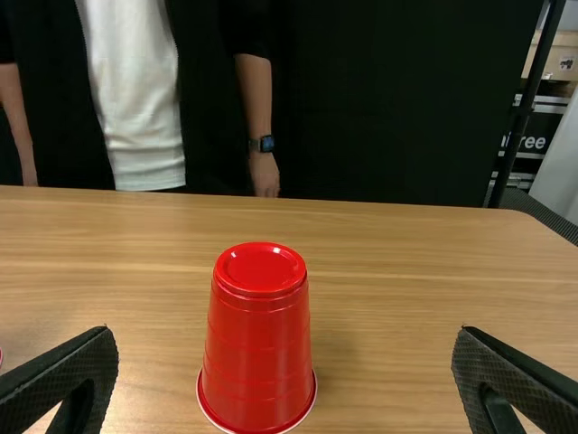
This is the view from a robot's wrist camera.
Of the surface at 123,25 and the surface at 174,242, the surface at 174,242 is lower.
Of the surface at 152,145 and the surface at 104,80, the surface at 152,145 is lower.
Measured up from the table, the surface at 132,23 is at 27.2cm.
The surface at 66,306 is 0.0cm above the table.
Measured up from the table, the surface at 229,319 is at 9.0cm.
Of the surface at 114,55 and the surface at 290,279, the surface at 290,279 is lower.
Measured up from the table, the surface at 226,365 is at 5.4cm.
